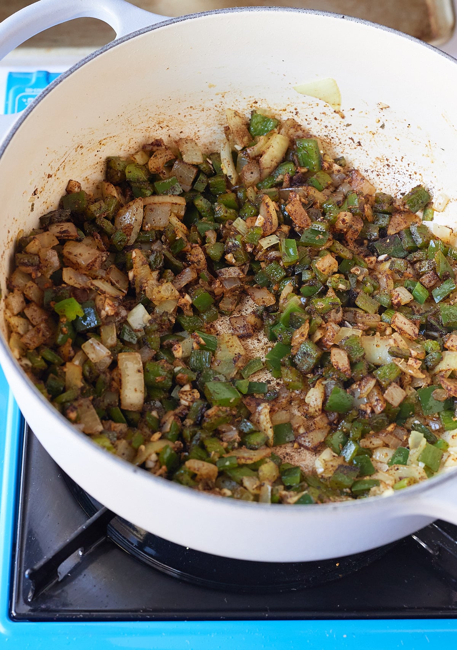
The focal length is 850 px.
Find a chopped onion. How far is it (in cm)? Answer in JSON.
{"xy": [131, 381], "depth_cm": 46.8}
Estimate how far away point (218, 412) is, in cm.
46.8
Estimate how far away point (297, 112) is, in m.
0.55
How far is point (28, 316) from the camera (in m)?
0.45
